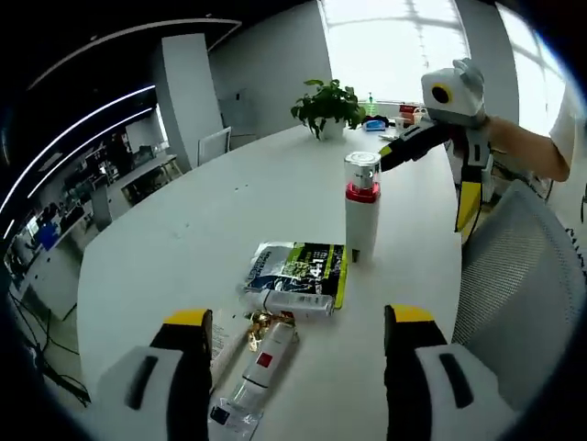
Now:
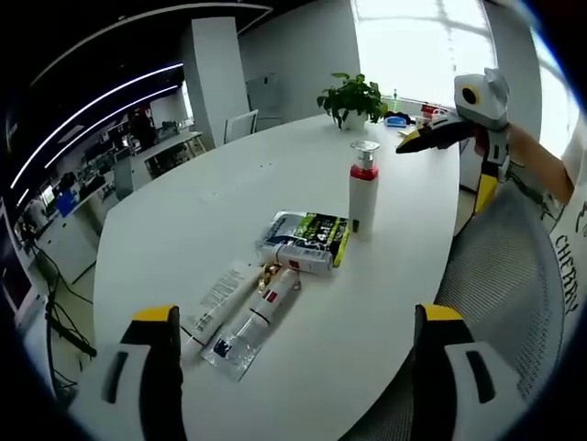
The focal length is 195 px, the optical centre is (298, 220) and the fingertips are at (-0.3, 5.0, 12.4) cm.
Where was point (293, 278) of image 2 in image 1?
[289, 333]
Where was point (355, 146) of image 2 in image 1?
[350, 160]
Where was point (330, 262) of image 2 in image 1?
[331, 307]
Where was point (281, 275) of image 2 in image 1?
[272, 330]
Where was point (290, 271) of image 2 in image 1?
[283, 324]
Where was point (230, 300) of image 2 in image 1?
[217, 363]
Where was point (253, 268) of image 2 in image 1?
[239, 321]
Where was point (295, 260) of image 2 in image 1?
[288, 310]
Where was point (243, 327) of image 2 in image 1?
[238, 394]
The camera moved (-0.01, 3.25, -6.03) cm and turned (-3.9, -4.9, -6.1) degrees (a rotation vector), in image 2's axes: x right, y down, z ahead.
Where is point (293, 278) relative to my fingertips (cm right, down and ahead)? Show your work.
In image 1: (289, 333)
Lens distortion: too large to triangulate
Depth by eye ≈ 26.0 cm
Right of the camera ≈ -0.6 cm
Down from the camera ≈ 8.0 cm
Offset = (right, down, depth) - fingertips = (-0.6, 8.0, 26.0) - (-0.3, 5.0, 12.4) = (-0.3, 3.0, 13.6) cm
Would closing now pinch that exact spot? no
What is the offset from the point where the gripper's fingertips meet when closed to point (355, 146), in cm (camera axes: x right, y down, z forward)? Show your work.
In image 1: (350, 160)
Lens distortion: too large to triangulate
Depth by eye ≈ 24.6 cm
Right of the camera ≈ 7.9 cm
Down from the camera ≈ -10.1 cm
Offset = (right, down, depth) - fingertips = (7.9, -10.1, 24.6) - (-0.3, 5.0, 12.4) = (8.2, -15.1, 12.2) cm
Would closing now pinch that exact spot? no
